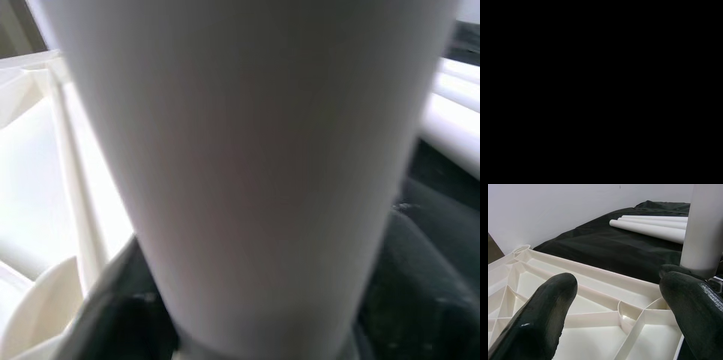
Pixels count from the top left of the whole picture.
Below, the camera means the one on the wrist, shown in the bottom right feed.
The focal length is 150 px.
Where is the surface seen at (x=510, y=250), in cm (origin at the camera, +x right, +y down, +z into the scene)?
(-31.2, -6.1, 46.4)

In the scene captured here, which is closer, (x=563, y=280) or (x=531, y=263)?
(x=563, y=280)

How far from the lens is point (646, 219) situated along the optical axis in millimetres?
506

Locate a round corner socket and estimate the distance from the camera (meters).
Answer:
[629,316], 0.214 meters

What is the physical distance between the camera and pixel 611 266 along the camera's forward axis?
1.115ft

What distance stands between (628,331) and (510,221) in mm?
466

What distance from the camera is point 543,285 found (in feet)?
0.245

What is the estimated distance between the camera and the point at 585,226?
571mm

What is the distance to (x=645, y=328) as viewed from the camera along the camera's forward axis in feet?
0.627

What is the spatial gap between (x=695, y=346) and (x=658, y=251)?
0.305m

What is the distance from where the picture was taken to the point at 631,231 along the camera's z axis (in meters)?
0.494

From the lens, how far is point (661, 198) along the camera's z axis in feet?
2.750

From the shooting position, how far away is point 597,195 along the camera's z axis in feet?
1.942

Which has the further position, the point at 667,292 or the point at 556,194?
the point at 556,194

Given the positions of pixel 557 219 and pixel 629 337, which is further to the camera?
pixel 557 219

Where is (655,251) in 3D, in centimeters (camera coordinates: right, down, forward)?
(11.5, -4.4, 35.5)

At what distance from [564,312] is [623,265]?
0.264 meters

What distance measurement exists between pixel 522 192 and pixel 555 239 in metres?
0.162
